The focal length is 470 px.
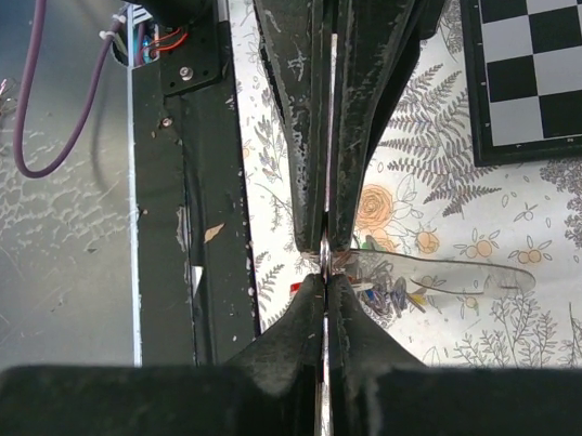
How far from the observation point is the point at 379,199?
396 mm

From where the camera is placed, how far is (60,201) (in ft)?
1.765

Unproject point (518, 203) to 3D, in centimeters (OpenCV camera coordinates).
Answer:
(17.7, -1.1, 35.0)

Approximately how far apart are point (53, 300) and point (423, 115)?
0.417 m

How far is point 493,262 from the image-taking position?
34.8cm

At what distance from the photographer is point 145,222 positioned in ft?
1.587

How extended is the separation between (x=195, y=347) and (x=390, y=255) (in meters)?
0.195

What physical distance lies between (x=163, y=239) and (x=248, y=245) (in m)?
0.093

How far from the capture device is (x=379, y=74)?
0.111 m

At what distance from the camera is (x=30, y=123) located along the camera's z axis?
1.927 feet

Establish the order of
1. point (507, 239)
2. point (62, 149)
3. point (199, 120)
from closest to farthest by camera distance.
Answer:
point (507, 239) → point (199, 120) → point (62, 149)

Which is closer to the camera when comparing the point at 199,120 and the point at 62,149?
the point at 199,120

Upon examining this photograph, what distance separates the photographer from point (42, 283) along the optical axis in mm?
519

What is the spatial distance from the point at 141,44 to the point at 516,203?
43.8 centimetres

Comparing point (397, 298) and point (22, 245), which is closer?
point (397, 298)

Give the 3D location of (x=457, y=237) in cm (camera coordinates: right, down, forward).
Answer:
(13.3, 1.6, 36.3)

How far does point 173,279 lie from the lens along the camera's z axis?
1.493ft

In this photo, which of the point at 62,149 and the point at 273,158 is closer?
the point at 273,158

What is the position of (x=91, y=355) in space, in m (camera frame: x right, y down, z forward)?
(-0.195, 0.136, 0.473)

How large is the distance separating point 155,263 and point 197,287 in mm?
55

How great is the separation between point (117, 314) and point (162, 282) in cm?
5.8

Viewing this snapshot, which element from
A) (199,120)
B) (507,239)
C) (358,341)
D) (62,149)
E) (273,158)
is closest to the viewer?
(358,341)

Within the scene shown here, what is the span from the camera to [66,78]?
1.906ft
